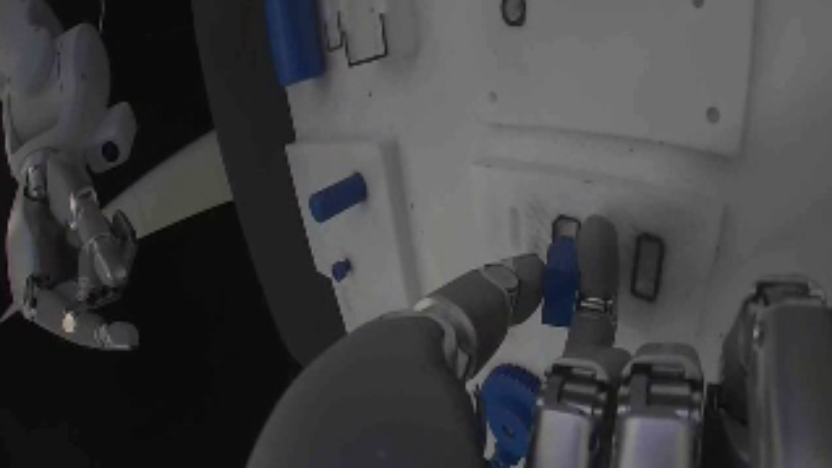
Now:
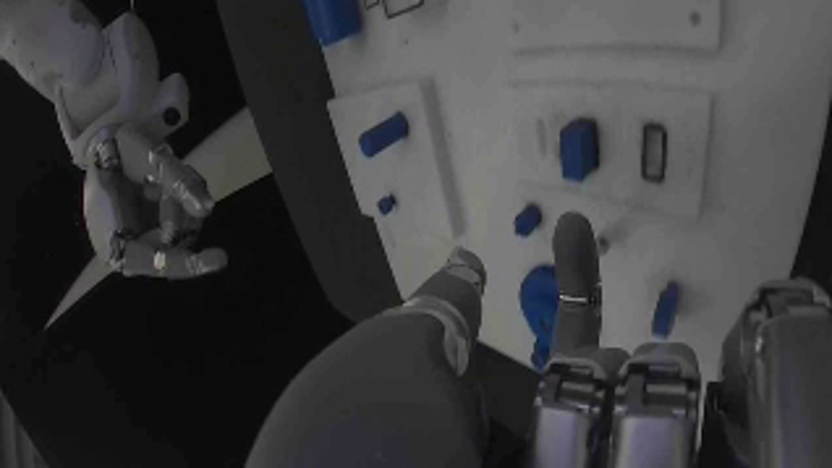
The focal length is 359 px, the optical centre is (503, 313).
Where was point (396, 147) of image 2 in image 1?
[354, 210]
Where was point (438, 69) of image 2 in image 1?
[402, 131]
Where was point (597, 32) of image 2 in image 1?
[591, 116]
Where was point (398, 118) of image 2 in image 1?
[357, 180]
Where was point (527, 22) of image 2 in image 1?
[506, 92]
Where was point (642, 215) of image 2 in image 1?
[625, 330]
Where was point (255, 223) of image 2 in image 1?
[219, 248]
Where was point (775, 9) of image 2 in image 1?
[809, 113]
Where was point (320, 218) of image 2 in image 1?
[278, 263]
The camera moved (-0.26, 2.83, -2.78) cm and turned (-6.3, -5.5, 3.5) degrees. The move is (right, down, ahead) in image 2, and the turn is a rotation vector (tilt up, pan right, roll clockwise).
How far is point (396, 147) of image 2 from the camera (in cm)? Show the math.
Match in image 1: (354, 210)
Lens distortion: too large to triangulate
Depth by eye: about 27.5 cm
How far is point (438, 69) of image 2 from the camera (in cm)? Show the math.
Match in image 1: (402, 131)
Lens distortion: too large to triangulate
Depth by eye: about 22.3 cm
